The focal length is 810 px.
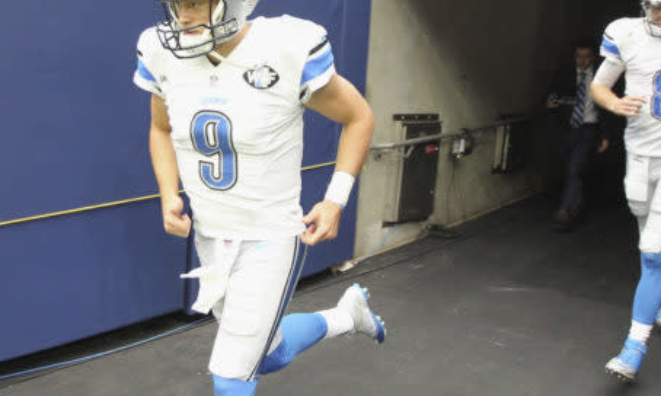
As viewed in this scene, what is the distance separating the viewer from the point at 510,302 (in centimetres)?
569

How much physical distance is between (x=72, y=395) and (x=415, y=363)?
1.84 metres

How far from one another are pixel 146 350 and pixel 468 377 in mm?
1737

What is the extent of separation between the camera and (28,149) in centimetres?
376

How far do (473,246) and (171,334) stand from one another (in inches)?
130

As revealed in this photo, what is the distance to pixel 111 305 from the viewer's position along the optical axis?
4.35m

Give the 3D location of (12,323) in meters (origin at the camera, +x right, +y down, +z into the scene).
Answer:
(-1.56, 0.62, 3.86)

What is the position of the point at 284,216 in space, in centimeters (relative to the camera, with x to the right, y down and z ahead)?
(-16, 6, 273)

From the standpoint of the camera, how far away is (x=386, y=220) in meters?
6.86

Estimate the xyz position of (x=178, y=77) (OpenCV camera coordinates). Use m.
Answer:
(-0.49, -0.39, 2.61)

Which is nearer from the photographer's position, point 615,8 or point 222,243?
point 222,243

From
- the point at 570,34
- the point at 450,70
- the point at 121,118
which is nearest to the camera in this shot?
the point at 121,118

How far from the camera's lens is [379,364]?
443cm

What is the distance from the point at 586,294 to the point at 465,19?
287cm

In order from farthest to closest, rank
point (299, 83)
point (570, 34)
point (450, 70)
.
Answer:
point (570, 34) > point (450, 70) > point (299, 83)

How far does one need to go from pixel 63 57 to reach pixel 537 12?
6.30 meters

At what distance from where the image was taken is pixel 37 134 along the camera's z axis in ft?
12.4

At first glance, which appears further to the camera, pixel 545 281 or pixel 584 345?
pixel 545 281

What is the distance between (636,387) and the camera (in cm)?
436

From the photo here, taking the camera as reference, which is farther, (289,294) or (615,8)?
(615,8)

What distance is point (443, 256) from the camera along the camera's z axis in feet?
22.2

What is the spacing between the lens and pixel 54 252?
3990 mm

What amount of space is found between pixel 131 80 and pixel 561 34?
262 inches
